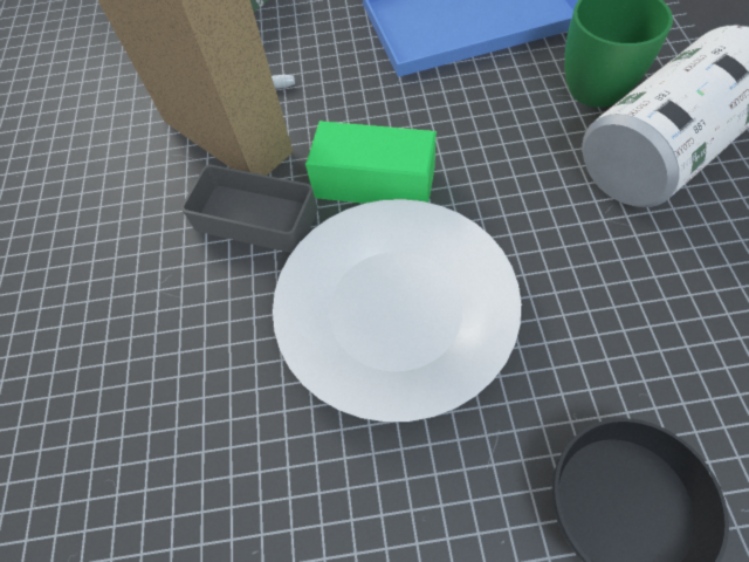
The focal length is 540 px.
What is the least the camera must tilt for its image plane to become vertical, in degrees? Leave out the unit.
61
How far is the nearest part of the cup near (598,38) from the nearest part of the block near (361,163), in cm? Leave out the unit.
11.6
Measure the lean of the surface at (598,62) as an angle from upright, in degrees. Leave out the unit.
3
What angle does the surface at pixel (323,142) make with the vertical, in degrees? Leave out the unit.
90
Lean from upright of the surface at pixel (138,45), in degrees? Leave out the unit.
0
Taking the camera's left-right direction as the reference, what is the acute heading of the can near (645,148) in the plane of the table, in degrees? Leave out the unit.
40
